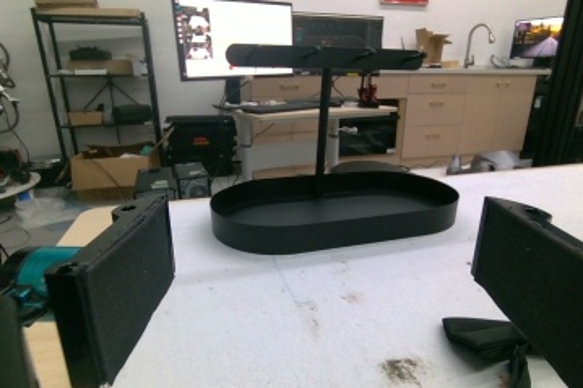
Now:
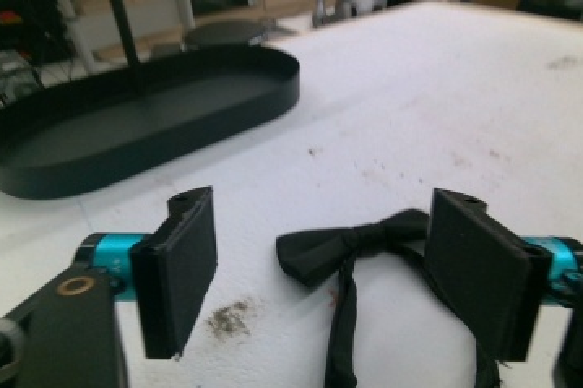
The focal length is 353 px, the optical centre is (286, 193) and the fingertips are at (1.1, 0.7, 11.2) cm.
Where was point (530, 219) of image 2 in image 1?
out of view
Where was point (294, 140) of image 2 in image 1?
[452, 251]
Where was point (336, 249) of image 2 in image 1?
[505, 334]
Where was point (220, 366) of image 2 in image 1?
out of view
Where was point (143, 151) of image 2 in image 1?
[327, 233]
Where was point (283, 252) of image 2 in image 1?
[451, 328]
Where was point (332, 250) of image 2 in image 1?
[500, 335]
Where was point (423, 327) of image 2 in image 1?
out of view
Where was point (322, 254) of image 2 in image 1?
[492, 336]
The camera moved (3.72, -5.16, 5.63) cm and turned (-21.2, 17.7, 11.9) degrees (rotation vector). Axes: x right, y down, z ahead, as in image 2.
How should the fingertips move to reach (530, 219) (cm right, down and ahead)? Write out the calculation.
Match in image 1: out of view, so can't triangulate
Depth ≈ 21.8 cm
Right of the camera = (x - centre x) * depth / focal length = (530 - 286) * 21.8 / 353 = 15.1 cm
Down from the camera = (y - centre y) * depth / focal length = (219 - 193) * 21.8 / 353 = 1.6 cm
From the fingertips = (right, down, depth) - fingertips = (15.1, 1.6, 21.8) - (1.1, 0.7, 11.2) = (14.0, 0.9, 10.6) cm
Between the fingers? no
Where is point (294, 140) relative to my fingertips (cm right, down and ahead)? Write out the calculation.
Match in image 1: (452, 251)
Lens distortion: small
With the camera's turn undone = (452, 251) rotated by (21.2, -17.7, -11.9) degrees = (329, 97)
Disparity in y = 97 - 140 = -43 px
Pixels from centre = 97 - 193 = -96 px
Depth = (focal length * move down - pixels from centre * move ahead) / disparity = (353 * (-5.16) - (-96) * 5.63) / (-43) = (-1821.48 - (-540.48)) / (-43) = -1281 / (-43) = 29.8 cm
Right of the camera = (x - centre x) * depth / focal length = (294 - 286) * 29.8 / 353 = 0.7 cm
Down from the camera = (y - centre y) * depth / focal length = (140 - 193) * 29.8 / 353 = -4.5 cm
From the fingertips = (right, down, depth) - fingertips = (0.7, -4.5, 29.8) - (1.1, 0.7, 11.2) = (-0.4, -5.2, 18.6) cm
Between the fingers? no
